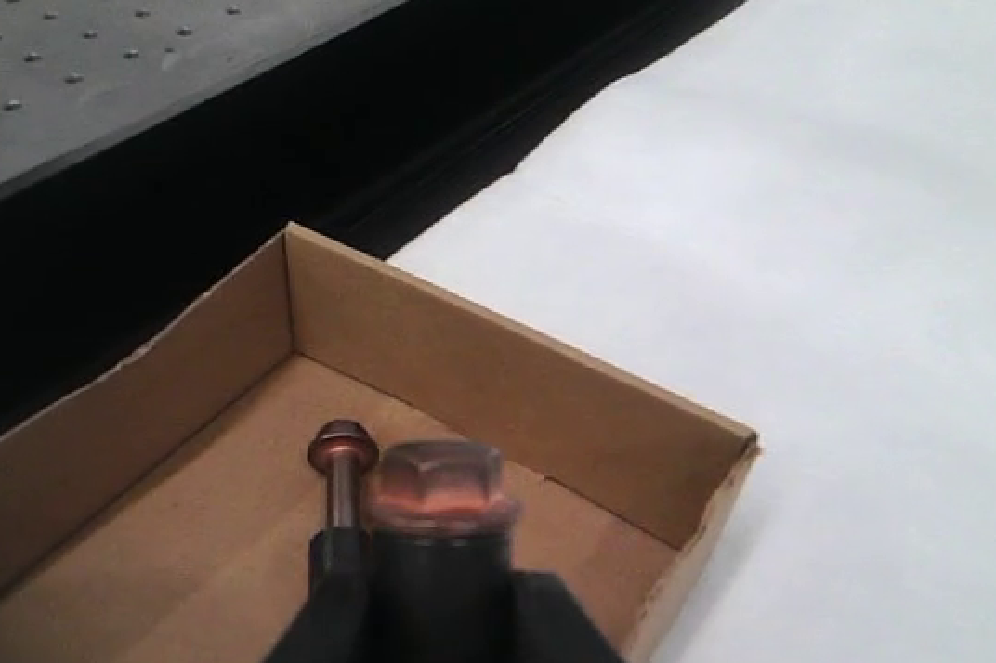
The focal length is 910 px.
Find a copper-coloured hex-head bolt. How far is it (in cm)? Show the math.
Pixel: (344, 450)
Opposite edges: (325, 518), (352, 421)
Size in pixels = √((352 − 325)² + (518 − 421)²) = 101 px
Real size ≈ 2.9 cm
Distance = focal length × real size ÷ size in pixels = 910 × 2.9 ÷ 101 = 26.1 cm
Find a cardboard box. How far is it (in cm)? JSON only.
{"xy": [101, 571], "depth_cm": 23.9}
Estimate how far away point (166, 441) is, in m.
0.256
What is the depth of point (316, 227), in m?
0.363
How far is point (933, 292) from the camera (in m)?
0.326
